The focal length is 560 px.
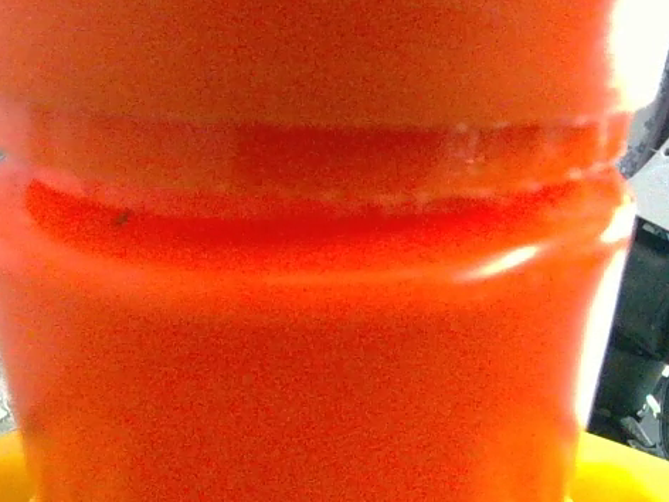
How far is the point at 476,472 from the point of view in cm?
5.6

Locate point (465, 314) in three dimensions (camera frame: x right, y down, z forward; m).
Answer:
(0.011, 0.006, 0.050)

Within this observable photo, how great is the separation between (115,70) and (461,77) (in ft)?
0.093

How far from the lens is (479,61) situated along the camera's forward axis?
0.046 meters

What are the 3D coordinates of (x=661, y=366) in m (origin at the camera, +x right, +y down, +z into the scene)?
(0.220, 0.078, 0.395)

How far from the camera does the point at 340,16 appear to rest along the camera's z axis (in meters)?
0.042

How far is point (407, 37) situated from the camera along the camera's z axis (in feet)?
0.143

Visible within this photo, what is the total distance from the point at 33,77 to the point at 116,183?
0.037 ft

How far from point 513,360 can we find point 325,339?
1.9 centimetres

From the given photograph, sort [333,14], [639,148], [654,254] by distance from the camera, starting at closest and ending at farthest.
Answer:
[333,14], [654,254], [639,148]

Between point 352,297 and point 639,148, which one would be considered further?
point 639,148

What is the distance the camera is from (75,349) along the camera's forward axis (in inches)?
1.93

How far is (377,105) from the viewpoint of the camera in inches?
1.79

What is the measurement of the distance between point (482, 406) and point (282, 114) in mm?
33

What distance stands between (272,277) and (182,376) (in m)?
0.012

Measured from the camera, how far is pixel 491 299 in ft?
0.167

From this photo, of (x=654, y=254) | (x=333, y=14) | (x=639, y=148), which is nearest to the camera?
(x=333, y=14)

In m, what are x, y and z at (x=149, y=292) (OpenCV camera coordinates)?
(-0.016, 0.004, 0.047)

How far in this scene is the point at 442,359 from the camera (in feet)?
0.166

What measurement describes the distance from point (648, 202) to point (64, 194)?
14.67 inches

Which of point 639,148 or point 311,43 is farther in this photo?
point 639,148

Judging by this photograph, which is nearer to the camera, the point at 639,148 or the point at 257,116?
the point at 257,116

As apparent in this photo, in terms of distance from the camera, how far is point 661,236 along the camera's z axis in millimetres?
351
